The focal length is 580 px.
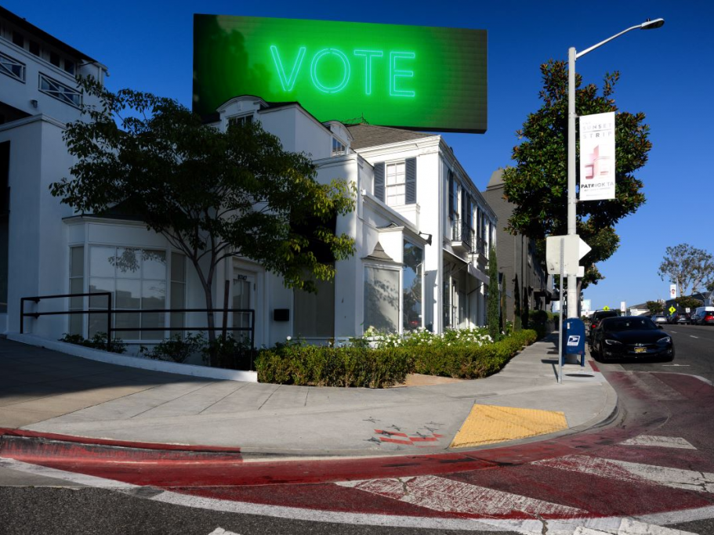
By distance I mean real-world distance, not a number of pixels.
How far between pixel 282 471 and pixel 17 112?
2830 centimetres

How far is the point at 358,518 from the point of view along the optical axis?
13.3 feet

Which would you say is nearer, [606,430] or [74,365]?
[606,430]

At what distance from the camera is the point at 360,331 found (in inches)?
629

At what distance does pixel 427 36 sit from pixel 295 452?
34100mm

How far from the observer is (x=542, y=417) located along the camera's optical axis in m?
8.24

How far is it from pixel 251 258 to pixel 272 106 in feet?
28.9

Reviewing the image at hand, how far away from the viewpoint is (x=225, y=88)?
34.3 metres

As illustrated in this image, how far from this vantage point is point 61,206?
13.6 metres

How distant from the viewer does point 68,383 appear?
876cm

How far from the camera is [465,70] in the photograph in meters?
35.0

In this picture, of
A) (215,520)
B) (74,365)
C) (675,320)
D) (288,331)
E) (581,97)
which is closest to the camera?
(215,520)

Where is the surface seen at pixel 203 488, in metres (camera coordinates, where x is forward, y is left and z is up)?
(4.74, 1.26, -1.81)

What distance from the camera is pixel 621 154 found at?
20.6 m

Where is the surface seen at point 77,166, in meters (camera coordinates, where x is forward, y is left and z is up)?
(11.99, 5.78, 2.09)

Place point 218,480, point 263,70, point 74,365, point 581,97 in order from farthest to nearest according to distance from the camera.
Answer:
point 263,70
point 581,97
point 74,365
point 218,480

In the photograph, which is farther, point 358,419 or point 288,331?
point 288,331

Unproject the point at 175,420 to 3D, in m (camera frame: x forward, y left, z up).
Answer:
(7.00, 2.20, -1.85)

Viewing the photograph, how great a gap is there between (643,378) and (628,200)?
33.8 ft

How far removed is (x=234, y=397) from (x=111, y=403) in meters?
1.79

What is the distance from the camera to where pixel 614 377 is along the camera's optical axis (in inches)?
525

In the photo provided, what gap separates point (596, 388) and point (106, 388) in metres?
8.66

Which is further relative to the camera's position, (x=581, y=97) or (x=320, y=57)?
(x=320, y=57)
